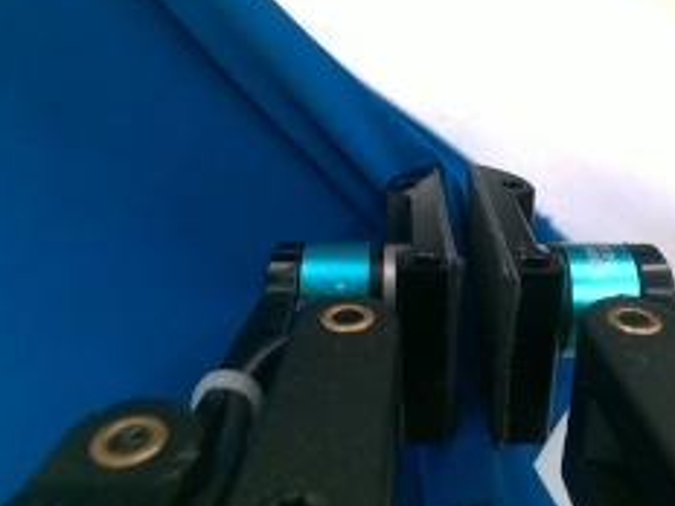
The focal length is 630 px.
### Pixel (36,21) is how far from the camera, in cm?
17.5 cm

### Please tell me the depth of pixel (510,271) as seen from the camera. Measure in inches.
3.4 in

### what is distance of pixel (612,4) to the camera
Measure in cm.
27.9 cm

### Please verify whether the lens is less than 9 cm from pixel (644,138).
nope

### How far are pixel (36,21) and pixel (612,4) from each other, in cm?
24.1 cm

